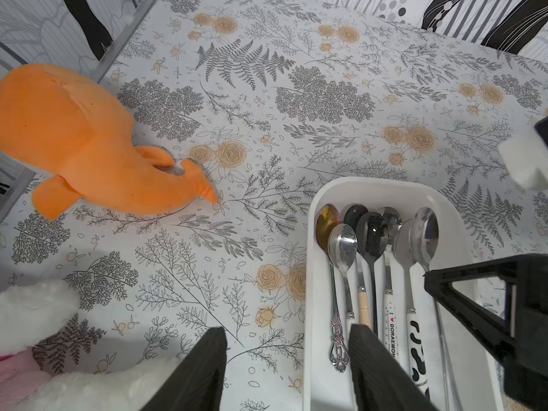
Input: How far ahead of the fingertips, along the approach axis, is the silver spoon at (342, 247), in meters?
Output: About 0.16 m
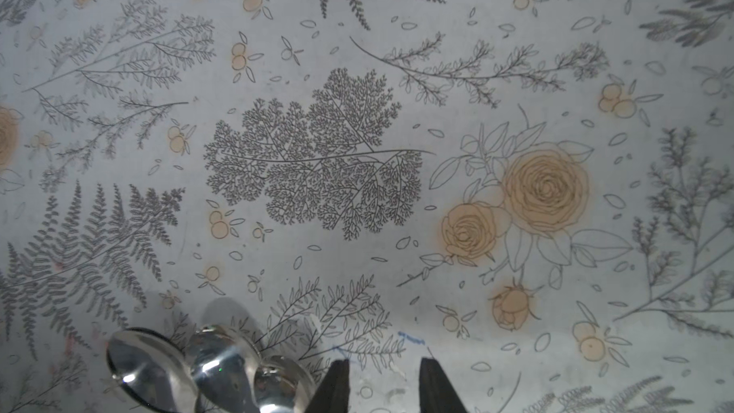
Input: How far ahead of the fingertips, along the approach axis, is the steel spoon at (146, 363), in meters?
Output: About 0.03 m
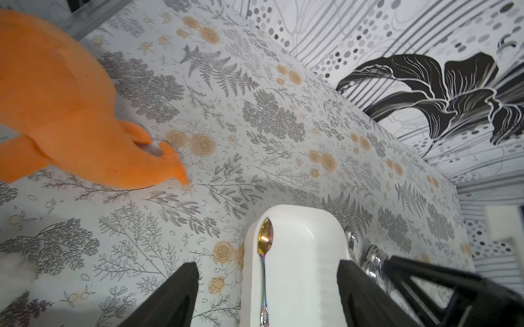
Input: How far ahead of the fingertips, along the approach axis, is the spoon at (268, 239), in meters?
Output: About 0.15 m
